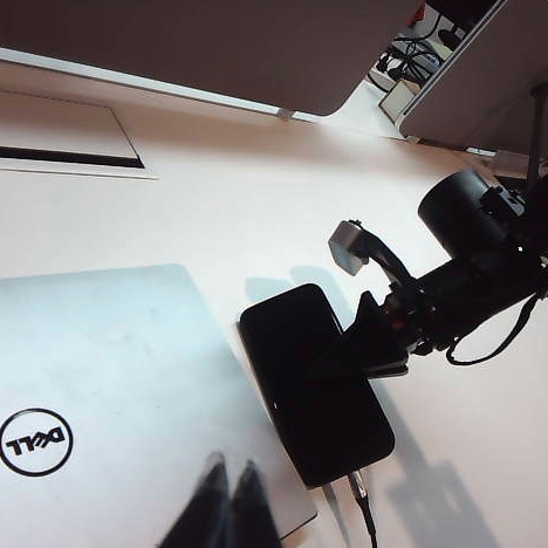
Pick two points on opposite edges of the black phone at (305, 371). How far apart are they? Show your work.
Physical size: about 16.3 cm
Edge pixels: (269, 299), (354, 470)
Size in pixels = sqrt((354 - 269)^2 + (470 - 299)^2) = 191 px
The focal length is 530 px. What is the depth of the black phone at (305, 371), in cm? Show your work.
Depth = focal length * physical size / size in pixels = 530 * 16.3 / 191 = 45.2 cm
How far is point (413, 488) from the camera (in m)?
0.469
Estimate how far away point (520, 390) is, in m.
0.687
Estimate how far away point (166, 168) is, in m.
0.577
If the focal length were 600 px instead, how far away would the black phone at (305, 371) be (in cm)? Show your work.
Depth = focal length * physical size / size in pixels = 600 * 16.3 / 191 = 51.2 cm
